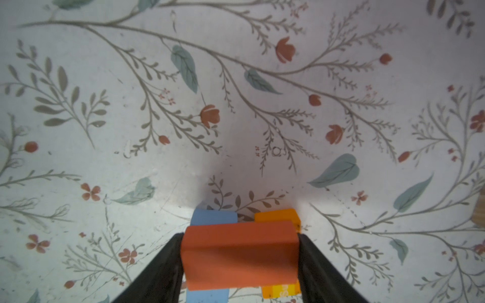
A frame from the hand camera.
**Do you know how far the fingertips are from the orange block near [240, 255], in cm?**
1.0 cm

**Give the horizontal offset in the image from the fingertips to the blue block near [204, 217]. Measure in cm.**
left 2.2 cm

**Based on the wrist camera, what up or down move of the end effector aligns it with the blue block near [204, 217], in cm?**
up 0.3 cm

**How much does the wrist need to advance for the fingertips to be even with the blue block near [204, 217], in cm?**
1.5 cm

